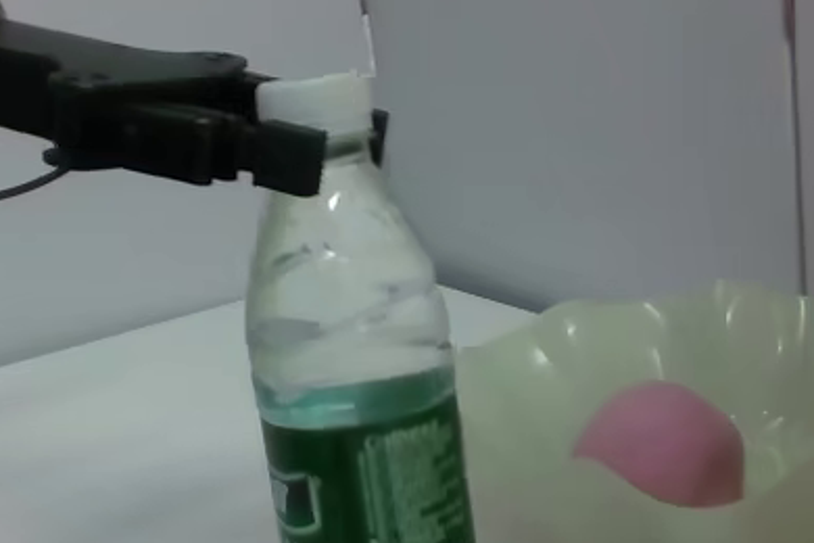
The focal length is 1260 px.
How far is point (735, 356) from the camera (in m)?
0.565
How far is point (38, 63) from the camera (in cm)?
36.6
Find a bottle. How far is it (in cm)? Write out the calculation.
Position in the image: (347, 312)
Edges: (259, 408), (454, 380)
Apparent size = √((454 - 259)² + (408 - 380)²) = 197 px
Real size ≈ 5.8 cm
Depth = focal length · real size / apparent size = 1260 · 5.8 / 197 = 37.1 cm
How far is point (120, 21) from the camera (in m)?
0.846
